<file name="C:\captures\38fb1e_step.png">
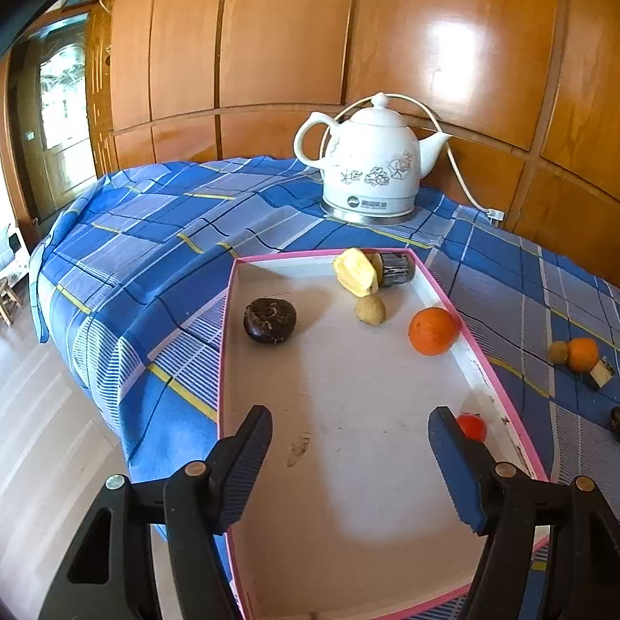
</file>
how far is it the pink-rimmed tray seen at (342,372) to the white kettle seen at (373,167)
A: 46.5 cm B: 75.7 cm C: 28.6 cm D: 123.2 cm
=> C
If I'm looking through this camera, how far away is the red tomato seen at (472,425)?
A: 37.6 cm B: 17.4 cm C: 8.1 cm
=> B
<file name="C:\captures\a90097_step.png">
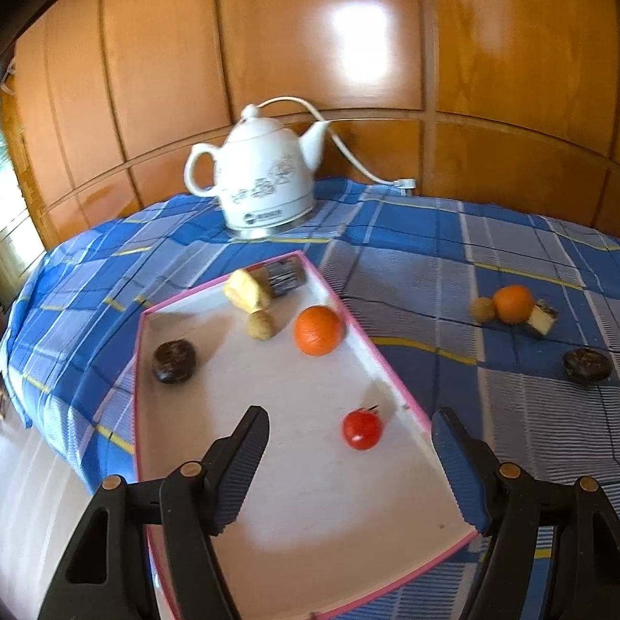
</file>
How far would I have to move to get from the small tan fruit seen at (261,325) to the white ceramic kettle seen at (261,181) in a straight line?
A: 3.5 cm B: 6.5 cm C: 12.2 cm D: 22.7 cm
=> D
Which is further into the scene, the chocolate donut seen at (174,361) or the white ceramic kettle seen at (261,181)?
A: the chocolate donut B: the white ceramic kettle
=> B
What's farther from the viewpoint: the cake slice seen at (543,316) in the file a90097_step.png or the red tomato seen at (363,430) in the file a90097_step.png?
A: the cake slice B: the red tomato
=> A
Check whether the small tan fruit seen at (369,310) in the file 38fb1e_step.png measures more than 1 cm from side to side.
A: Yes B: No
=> A
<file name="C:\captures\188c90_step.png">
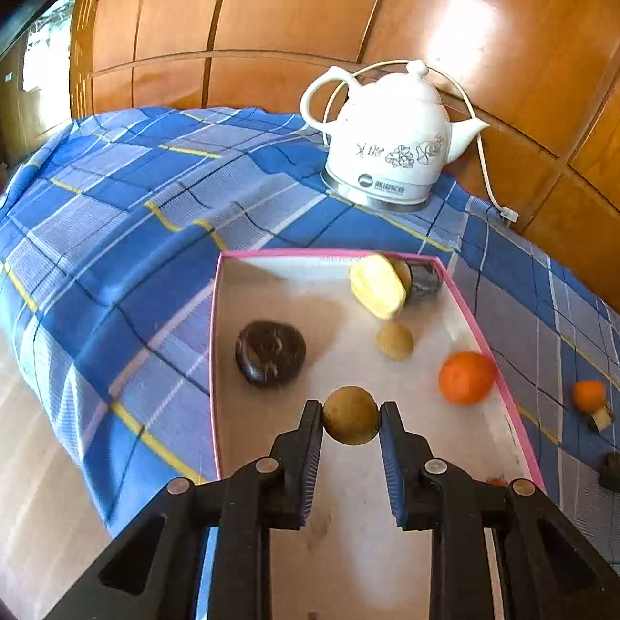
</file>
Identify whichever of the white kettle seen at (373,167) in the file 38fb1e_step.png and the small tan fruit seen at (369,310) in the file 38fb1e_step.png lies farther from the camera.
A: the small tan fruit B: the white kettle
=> B
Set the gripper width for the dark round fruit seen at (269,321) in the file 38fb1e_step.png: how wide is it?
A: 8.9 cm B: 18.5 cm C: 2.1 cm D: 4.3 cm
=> D
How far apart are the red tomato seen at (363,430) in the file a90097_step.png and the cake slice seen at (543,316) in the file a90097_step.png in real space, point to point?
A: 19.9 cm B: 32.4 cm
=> A
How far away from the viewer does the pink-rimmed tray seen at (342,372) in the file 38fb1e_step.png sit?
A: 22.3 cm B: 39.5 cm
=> A
